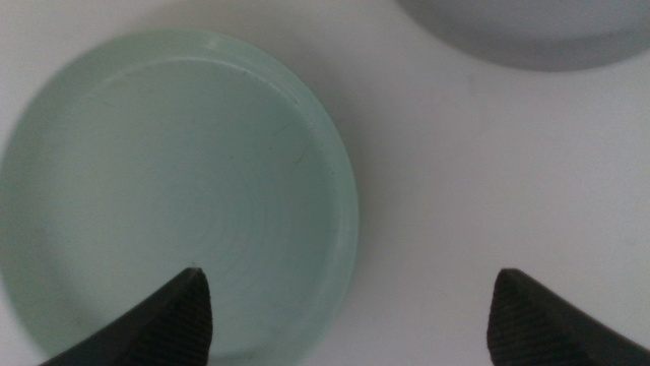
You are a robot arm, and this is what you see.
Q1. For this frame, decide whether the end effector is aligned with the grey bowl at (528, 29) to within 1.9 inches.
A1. No

